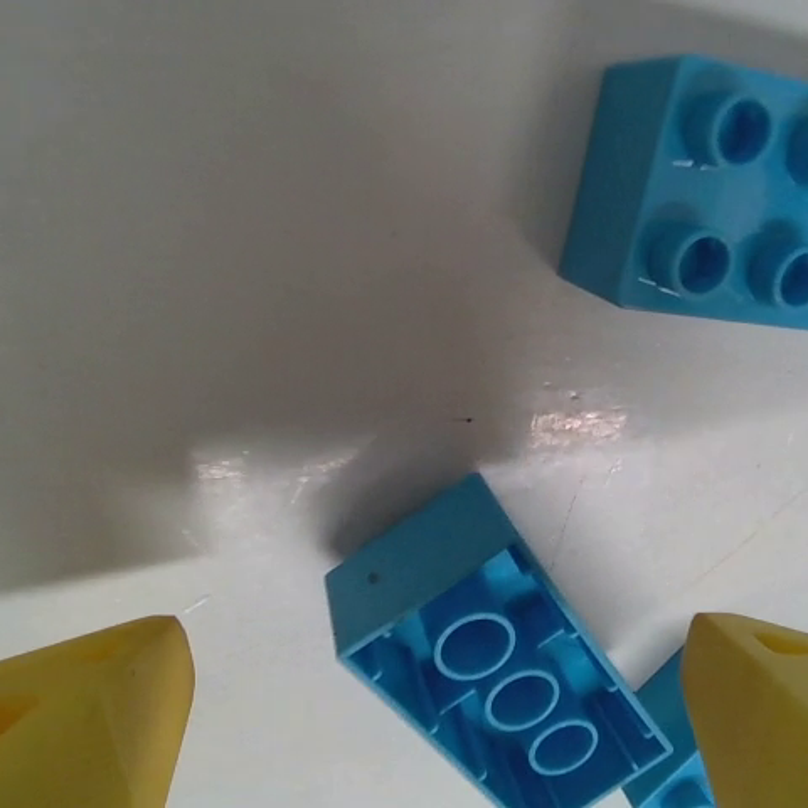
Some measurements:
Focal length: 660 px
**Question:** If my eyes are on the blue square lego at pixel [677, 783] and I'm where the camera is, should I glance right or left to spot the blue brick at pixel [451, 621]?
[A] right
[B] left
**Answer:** B

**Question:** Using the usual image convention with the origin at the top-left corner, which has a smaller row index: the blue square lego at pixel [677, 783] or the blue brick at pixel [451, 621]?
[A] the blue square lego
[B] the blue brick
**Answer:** B

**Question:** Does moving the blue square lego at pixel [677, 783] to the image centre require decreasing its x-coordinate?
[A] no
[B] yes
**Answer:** B

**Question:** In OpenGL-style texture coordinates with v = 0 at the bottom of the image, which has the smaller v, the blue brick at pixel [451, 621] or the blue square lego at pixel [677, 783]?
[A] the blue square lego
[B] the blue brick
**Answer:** A

